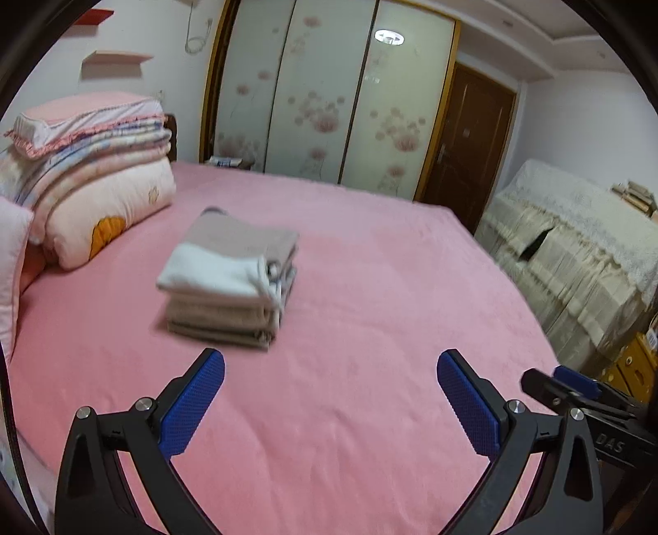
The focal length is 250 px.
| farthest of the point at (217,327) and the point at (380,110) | The point at (380,110). |
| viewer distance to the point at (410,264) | 82.2 cm. |
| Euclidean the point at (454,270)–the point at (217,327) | 78.5 cm. |
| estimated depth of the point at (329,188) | 147.0 cm. |
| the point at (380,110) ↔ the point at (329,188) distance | 99.2 cm. |
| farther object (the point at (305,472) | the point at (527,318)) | The point at (527,318). |
